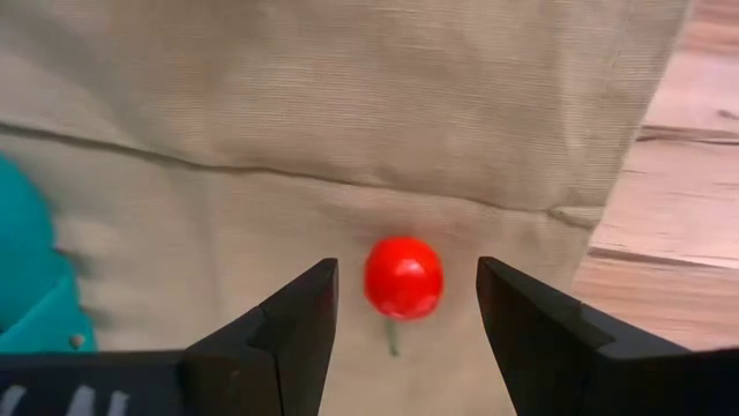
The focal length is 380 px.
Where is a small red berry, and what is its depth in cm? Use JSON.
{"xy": [404, 276], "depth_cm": 10.6}
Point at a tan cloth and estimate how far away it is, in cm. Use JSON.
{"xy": [243, 134], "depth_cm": 11.0}
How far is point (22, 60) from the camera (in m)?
0.11
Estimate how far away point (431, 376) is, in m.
0.15
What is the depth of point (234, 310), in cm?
14.2
